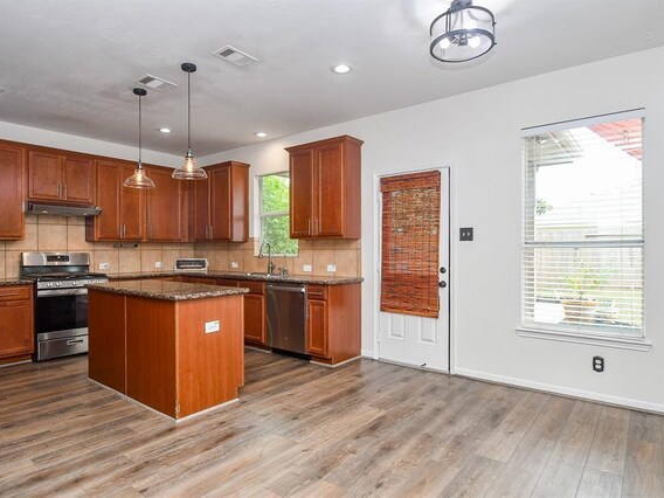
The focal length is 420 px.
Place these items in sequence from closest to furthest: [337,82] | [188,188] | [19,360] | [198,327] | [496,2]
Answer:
[496,2] < [198,327] < [337,82] < [19,360] < [188,188]

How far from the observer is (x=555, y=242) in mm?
3713

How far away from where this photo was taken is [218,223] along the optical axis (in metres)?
6.20

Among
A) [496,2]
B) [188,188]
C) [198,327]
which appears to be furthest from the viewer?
[188,188]

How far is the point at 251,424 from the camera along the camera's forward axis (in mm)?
2991

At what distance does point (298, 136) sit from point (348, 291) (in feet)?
7.37

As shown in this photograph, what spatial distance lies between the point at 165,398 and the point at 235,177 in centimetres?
367

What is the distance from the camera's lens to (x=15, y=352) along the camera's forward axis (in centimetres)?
449

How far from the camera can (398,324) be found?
465 cm

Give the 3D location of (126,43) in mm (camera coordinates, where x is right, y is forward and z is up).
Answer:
(-1524, 3071, 1523)

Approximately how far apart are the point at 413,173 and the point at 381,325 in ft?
5.65

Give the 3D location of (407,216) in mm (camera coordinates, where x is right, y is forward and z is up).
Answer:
(811, 4563, 347)

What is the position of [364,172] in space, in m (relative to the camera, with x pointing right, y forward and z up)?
(0.37, 4.94, 0.90)

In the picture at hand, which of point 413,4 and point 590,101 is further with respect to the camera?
point 590,101

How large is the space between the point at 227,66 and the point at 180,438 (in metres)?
2.88

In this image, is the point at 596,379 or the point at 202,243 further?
the point at 202,243

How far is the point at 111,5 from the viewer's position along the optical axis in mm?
2595

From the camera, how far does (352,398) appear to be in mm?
3546

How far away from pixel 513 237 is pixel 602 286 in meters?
0.79

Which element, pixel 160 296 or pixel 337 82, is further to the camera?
pixel 337 82

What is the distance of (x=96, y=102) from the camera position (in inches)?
168

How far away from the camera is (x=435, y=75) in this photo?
372cm

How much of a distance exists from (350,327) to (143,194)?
11.9 ft
